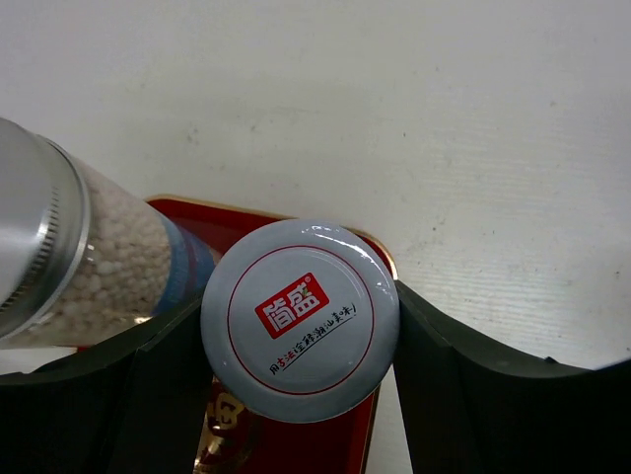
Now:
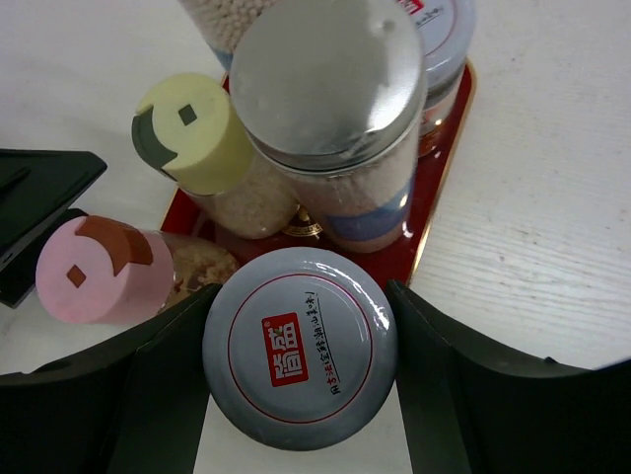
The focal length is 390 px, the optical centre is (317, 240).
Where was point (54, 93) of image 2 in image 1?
out of view
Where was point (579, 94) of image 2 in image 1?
[506, 270]
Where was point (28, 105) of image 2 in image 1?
out of view
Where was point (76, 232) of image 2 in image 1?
moved
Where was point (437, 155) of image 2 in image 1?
hidden
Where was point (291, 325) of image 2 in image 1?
moved
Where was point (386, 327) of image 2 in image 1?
moved
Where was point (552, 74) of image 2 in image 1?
[476, 248]
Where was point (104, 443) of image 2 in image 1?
on the gripper
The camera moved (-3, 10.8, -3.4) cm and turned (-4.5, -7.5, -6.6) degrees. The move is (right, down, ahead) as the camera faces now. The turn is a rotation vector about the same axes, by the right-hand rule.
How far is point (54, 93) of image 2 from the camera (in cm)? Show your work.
Match in image 1: out of view, so can't triangulate
Estimated depth ≈ 32.8 cm
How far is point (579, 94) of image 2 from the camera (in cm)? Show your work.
Match in image 1: (506, 270)
Lens distortion: small
Without the rotation = (506, 270) rotated by (4.5, 7.5, 6.6) degrees = (569, 267)
Shift in y = 267 - 94 = 173 px
Pixels from centre = 267 - 240 = 27 px
Depth = (focal length × move down - pixels from centre × move ahead) / shift = (390 × 10.8 - 27 × (-3.4)) / 173 = (4212 - (-91.8)) / 173 = 4303.8 / 173 = 24.9 cm
